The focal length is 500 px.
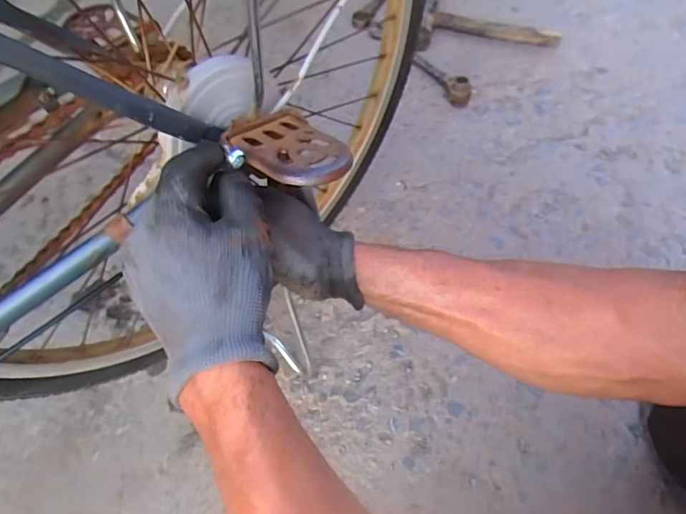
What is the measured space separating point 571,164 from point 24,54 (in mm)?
789

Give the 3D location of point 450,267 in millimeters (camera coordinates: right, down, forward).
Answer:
(78, 8, 364)

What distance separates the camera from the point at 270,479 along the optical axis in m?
0.249

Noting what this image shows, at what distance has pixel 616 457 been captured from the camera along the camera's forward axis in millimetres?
569

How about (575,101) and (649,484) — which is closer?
(649,484)

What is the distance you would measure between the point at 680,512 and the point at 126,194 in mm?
637

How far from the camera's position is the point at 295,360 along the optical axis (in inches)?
25.40

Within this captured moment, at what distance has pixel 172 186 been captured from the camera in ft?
0.964

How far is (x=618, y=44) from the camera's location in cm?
102.1

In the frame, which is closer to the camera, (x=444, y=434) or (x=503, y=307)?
(x=503, y=307)

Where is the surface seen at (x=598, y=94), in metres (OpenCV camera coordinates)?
(0.476, -0.303, 0.934)

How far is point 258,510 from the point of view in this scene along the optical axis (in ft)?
0.817

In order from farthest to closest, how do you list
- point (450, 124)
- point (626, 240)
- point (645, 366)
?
point (450, 124) > point (626, 240) > point (645, 366)

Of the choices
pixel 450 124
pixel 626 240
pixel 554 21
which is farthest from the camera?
pixel 554 21

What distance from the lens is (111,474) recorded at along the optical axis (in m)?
0.567

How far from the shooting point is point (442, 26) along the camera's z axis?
101.0 centimetres

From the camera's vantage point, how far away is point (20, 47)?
0.246 metres

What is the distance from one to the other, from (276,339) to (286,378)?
0.177 feet

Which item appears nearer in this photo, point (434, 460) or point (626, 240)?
point (434, 460)

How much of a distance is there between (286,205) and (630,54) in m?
0.944

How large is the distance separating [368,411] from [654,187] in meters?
0.578

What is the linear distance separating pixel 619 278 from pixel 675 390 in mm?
77

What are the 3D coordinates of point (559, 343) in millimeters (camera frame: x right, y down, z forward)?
(144, 58, 334)
